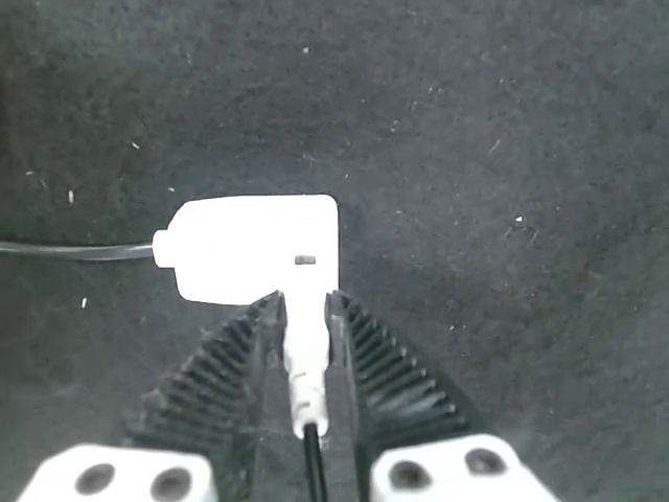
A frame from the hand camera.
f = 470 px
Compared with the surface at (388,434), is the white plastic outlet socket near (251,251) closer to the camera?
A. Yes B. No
B

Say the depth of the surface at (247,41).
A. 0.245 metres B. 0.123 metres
B

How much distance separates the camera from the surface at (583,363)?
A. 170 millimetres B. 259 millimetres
A

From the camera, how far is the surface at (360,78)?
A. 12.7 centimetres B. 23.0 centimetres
A

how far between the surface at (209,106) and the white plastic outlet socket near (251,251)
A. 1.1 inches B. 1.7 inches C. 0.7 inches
B

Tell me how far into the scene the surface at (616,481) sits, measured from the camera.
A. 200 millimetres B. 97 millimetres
A

